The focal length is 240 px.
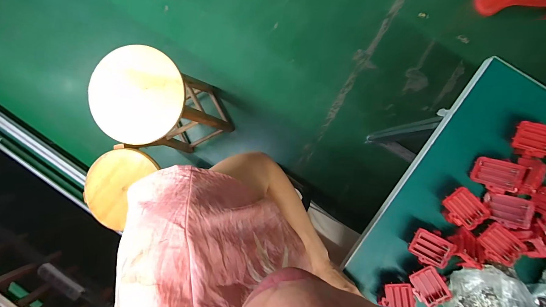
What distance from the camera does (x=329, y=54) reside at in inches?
45.85

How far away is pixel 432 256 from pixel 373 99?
92.6 centimetres

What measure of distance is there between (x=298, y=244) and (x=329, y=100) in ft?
3.127

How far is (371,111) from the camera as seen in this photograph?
3.982ft

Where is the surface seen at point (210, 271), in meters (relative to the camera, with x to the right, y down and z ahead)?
(-0.047, 0.089, 0.183)

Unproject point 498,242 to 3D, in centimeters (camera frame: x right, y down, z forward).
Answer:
(39.8, 15.8, 42.7)

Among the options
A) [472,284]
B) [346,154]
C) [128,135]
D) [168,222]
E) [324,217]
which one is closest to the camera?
[168,222]

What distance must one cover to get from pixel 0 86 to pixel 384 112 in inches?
78.10

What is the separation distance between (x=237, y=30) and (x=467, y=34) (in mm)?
1101

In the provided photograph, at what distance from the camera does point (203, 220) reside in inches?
7.44

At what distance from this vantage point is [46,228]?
1.219 metres

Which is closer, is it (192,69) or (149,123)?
(149,123)

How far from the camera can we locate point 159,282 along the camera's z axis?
162 mm

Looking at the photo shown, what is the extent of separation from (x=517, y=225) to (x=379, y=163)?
0.682 meters

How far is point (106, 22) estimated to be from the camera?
1.237 meters

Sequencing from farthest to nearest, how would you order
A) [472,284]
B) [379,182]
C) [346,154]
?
[346,154], [379,182], [472,284]

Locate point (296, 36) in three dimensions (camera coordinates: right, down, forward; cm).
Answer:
(11.8, -58.5, 121.0)

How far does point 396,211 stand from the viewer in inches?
18.71

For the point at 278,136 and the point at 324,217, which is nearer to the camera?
the point at 324,217

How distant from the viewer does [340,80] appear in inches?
45.24

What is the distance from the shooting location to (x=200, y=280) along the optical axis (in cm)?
17.3

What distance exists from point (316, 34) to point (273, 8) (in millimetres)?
251

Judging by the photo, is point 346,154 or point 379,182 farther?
point 346,154
